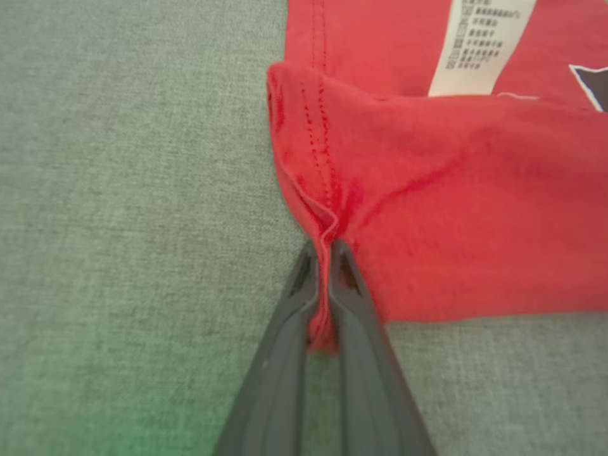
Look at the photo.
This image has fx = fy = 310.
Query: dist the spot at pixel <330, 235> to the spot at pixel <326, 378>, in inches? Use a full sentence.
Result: The real-world distance between the spot at pixel <330, 235> and the spot at pixel <326, 378> is approximately 1.6 in.
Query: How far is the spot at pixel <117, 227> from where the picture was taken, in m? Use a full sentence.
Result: The spot at pixel <117, 227> is at a depth of 0.094 m.
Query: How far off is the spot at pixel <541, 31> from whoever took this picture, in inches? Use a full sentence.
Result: The spot at pixel <541, 31> appears at a camera distance of 6.6 in.
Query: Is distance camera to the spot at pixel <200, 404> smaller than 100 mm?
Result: yes
